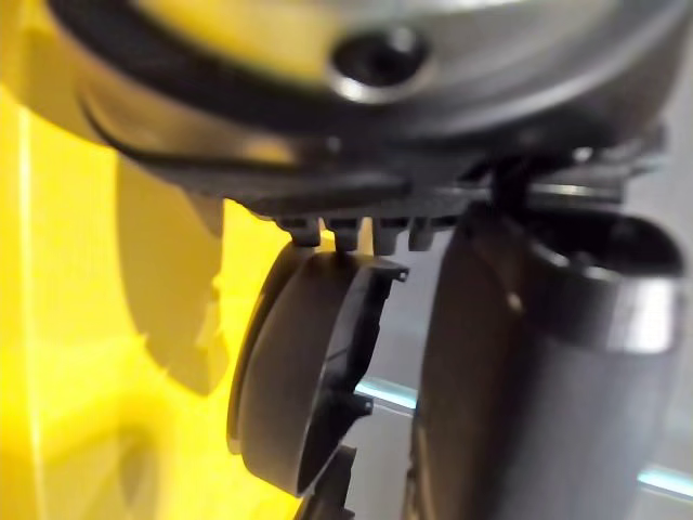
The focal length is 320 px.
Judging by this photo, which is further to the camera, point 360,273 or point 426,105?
point 360,273

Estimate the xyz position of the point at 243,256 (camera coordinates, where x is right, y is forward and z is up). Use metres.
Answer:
(-0.047, 0.129, 0.008)

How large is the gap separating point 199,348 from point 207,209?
0.05m

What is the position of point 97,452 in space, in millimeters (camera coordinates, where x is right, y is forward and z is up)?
(-71, 86, -47)

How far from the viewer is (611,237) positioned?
48mm

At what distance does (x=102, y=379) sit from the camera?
0.276 ft

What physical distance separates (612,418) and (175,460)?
139mm

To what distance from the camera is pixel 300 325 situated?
15.1 centimetres

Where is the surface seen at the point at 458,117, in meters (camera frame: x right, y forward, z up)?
(0.014, 0.045, 0.022)

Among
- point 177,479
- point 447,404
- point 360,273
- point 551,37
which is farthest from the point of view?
point 360,273

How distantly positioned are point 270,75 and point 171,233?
0.216 feet

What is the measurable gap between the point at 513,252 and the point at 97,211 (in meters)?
0.09

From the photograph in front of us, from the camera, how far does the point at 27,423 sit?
6.8cm

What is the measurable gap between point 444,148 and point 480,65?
11mm

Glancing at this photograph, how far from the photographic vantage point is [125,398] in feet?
0.30

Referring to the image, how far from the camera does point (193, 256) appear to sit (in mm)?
101

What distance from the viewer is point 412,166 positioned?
5.1 cm

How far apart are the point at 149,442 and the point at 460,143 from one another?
0.12 metres

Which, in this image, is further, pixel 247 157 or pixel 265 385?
pixel 265 385

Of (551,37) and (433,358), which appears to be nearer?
(551,37)

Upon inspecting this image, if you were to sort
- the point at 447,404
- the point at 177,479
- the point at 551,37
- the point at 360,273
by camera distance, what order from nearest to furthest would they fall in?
1. the point at 551,37
2. the point at 447,404
3. the point at 177,479
4. the point at 360,273

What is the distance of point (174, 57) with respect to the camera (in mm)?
42

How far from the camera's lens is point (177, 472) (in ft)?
0.41
